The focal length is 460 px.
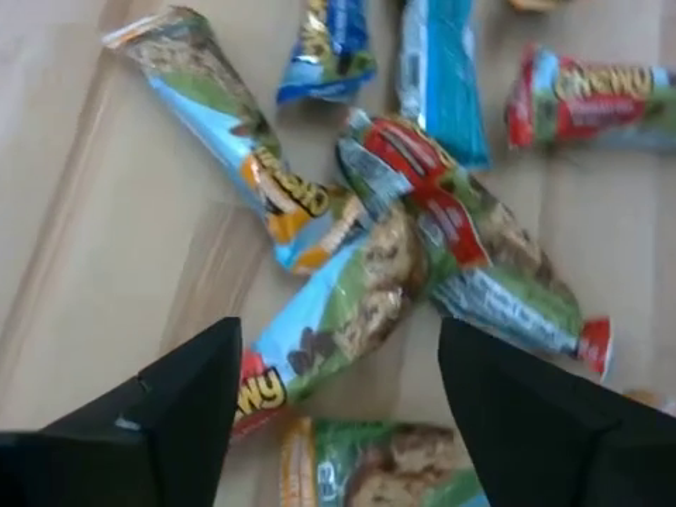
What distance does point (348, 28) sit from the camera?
0.558 ft

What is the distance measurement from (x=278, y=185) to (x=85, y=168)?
0.271 ft

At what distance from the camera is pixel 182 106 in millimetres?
164

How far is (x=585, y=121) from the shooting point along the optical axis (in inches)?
7.14

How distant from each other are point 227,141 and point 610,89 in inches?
5.58

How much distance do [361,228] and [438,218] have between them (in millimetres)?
27

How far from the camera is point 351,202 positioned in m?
0.162

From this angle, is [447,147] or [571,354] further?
[447,147]

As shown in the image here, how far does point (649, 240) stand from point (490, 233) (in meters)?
0.078

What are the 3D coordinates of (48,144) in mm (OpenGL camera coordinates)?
(-116, 44, -172)

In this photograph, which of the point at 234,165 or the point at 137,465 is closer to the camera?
the point at 137,465

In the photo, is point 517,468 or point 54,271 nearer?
point 517,468

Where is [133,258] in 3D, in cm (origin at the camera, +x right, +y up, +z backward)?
(-7.7, -0.2, -16.6)

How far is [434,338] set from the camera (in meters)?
0.173

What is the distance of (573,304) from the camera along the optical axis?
0.158 metres

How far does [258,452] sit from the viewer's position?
0.509 feet

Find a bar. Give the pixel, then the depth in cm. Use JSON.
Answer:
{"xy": [387, 478], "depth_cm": 14.1}

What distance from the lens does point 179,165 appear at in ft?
0.581
